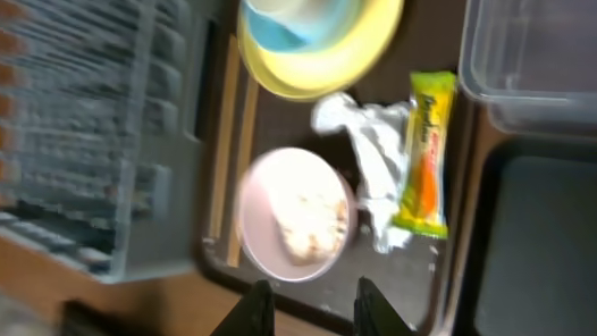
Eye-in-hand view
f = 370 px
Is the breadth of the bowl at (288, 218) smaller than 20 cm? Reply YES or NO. YES
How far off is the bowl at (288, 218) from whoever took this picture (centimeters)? 37.9
